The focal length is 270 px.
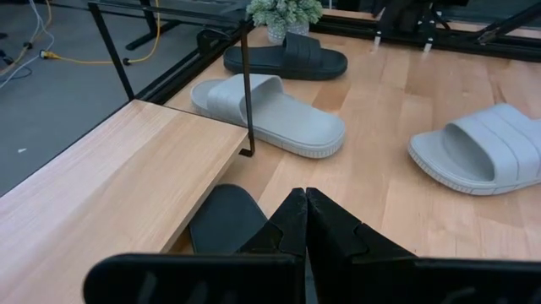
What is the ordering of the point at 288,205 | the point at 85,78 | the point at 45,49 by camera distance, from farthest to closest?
the point at 45,49 > the point at 85,78 > the point at 288,205

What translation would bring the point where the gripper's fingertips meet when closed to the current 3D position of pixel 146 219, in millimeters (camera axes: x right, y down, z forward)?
(-131, 43, 151)

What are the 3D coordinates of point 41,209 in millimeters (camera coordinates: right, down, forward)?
(-232, 55, 272)

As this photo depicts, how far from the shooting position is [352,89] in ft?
1.639

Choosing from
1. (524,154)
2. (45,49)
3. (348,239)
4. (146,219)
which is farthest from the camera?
(45,49)

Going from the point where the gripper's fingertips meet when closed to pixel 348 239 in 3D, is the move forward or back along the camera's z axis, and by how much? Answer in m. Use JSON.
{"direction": "back", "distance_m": 0.044}

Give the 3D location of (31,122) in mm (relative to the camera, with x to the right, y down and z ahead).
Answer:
(-1799, -247, 2021)

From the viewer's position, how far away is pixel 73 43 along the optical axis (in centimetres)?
308.3

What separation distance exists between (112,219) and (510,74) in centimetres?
70.5

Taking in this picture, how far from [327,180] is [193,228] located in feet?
0.564

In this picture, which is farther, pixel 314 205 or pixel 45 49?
pixel 45 49

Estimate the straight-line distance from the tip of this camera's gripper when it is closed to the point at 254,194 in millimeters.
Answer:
229

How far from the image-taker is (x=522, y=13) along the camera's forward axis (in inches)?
20.58

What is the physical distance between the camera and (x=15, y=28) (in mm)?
3434

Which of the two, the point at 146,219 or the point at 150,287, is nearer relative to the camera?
the point at 150,287

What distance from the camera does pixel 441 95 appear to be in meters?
0.479

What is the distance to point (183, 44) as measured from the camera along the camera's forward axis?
294.9cm

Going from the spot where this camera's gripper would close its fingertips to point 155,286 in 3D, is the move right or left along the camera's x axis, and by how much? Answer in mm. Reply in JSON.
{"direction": "left", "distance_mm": 26}

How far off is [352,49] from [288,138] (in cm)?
37.0

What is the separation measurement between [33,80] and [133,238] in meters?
3.131

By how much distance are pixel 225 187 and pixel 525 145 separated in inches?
13.30

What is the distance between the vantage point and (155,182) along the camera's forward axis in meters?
0.294

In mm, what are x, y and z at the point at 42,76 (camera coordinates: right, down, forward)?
(-2157, -739, 2540)

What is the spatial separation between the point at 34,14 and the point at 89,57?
76.89 inches

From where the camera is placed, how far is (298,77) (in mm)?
522

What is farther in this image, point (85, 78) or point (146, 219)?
point (85, 78)

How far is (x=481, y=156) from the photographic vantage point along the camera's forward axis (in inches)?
12.56
